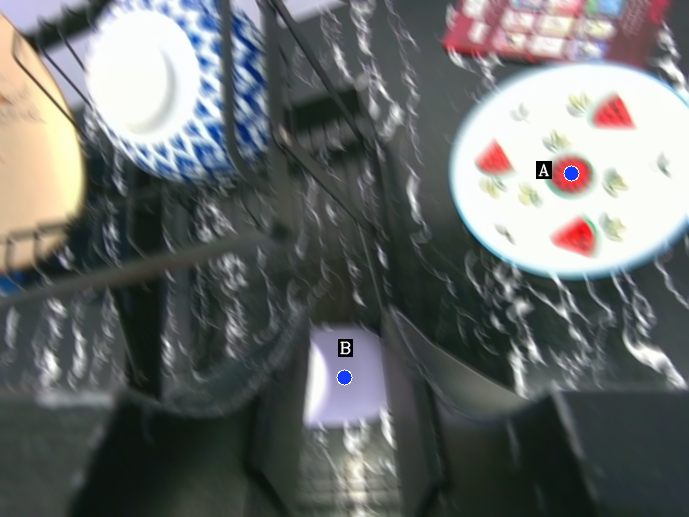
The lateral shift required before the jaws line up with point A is two hundred five millimetres right.
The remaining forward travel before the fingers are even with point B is forty-four millimetres.
